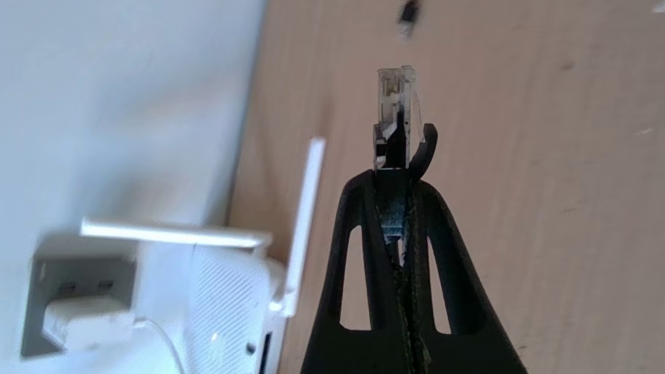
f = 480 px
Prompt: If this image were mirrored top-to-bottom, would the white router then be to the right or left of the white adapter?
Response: Right.

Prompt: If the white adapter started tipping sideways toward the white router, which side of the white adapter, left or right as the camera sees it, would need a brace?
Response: Right.

